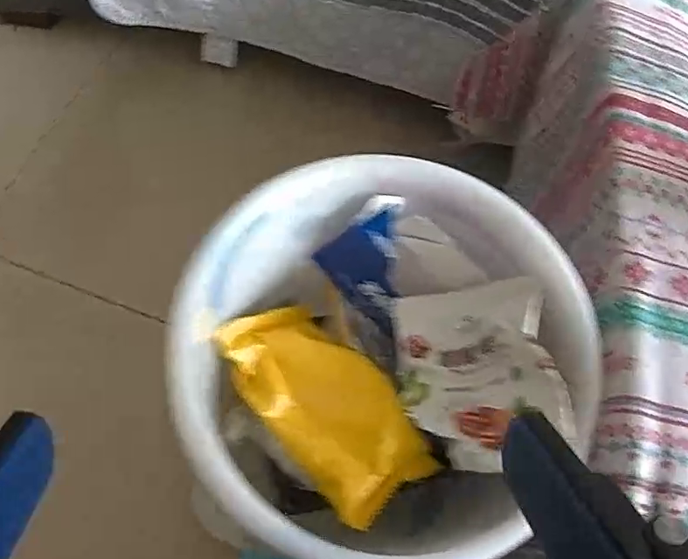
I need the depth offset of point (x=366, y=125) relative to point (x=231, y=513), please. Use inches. Behind point (x=231, y=513), at a greater camera distance, sits point (x=366, y=125), by 19.2 in.
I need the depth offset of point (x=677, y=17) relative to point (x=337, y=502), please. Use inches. Behind point (x=337, y=502), at a greater camera distance, sits point (x=677, y=17), by 5.1 in.
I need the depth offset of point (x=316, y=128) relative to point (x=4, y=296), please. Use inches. Behind point (x=4, y=296), at a greater camera distance, sits point (x=316, y=128), by 5.7 in.
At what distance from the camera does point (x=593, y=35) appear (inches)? The distance from the camera to point (x=593, y=35) is 13.2 in.
